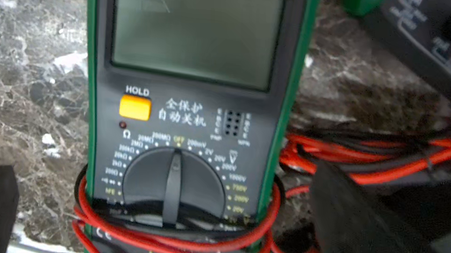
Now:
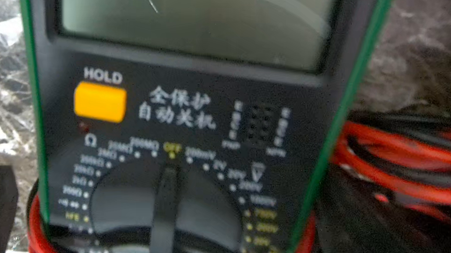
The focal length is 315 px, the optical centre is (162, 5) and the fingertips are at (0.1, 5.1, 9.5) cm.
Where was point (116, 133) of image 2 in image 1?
[143, 129]
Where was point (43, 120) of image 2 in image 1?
[96, 120]
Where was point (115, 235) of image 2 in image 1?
[138, 207]
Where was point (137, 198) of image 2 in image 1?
[155, 177]
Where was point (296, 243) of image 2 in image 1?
[263, 211]
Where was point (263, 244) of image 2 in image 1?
[239, 211]
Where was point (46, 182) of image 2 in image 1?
[94, 165]
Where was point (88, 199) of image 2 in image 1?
[122, 177]
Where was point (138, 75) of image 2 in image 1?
[159, 91]
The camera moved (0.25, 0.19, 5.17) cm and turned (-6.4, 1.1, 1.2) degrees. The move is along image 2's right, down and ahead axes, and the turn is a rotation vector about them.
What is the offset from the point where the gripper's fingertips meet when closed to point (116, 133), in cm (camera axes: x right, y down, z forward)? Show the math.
Match in image 1: (143, 129)
Lens distortion: small
With the camera's turn undone = (143, 129) rotated by (6.4, -1.1, -1.2) degrees = (140, 90)
Disparity in y = 90 - 133 = -43 px
Pixels from centre = 90 - 5 = 85 px
Depth = (focal length * move down - pixels from centre * move ahead) / disparity = (315 * 0.19 - 85 * 5.17) / (-43) = (59.85 - 439.45) / (-43) = -379.6 / (-43) = 8.8 cm
Right of the camera: about -1.3 cm
Down from the camera: about 3.4 cm
From the fingertips = (right, down, depth) - fingertips = (-1.3, 3.4, 8.8) - (0.1, 5.1, 9.5) = (-1.4, -1.7, -0.7) cm
Between the fingers? no
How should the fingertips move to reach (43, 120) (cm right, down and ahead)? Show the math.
Match in image 1: (96, 120)
Lens distortion: small
With the camera's turn undone = (96, 120) rotated by (6.4, -1.1, -1.2) degrees = (94, 83)
Disparity in x = 94 - 43 = 51 px
Pixels from centre = 94 - 162 = -68 px
Depth = (focal length * move right - pixels from centre * move ahead) / disparity = (315 * 0.25 - (-68) * 5.17) / 51 = (78.75 - (-351.56)) / 51 = 430.31 / 51 = 8.4 cm
Right of the camera: about -3.2 cm
Down from the camera: about 2.9 cm
From the fingertips = (right, down, depth) - fingertips = (-3.2, 2.9, 8.4) - (0.1, 5.1, 9.5) = (-3.3, -2.2, -1.1) cm
Between the fingers? no
